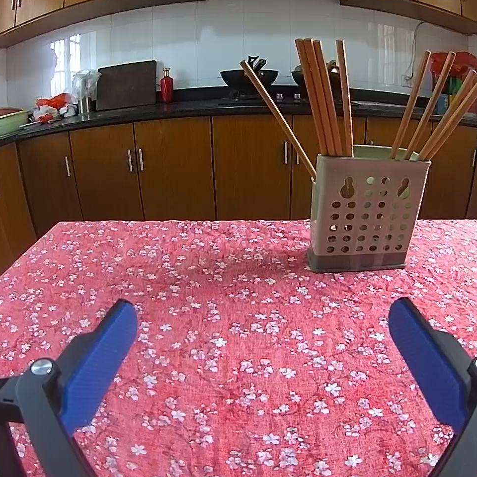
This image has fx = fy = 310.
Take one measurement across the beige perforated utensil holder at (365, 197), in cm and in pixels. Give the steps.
Real span ≈ 15.5 cm
Opposite edges: (363, 270), (374, 146)
Apparent span = √((374 - 363)² + (270 - 146)²) = 124 px
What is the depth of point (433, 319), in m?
0.274
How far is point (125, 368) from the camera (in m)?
0.218
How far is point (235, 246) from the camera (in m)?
0.421
